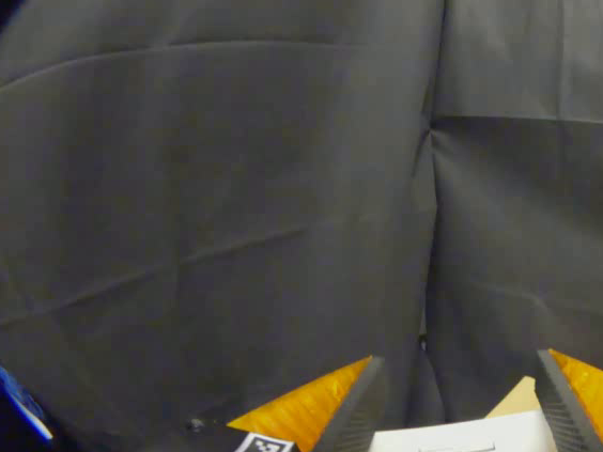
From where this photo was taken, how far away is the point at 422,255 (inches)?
about 28.9in
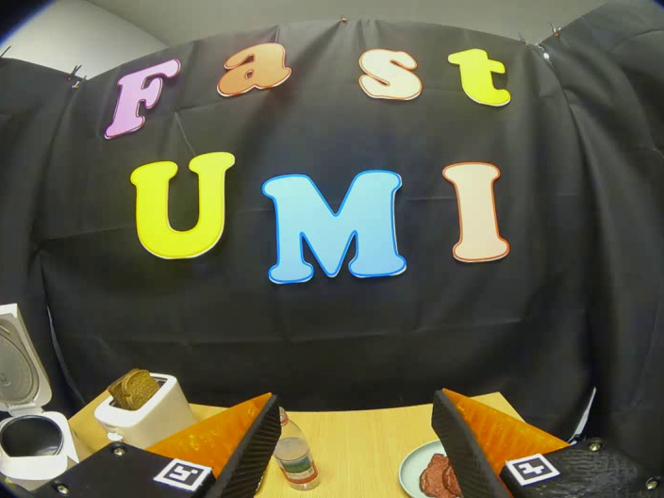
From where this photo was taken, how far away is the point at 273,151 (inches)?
about 29.2in
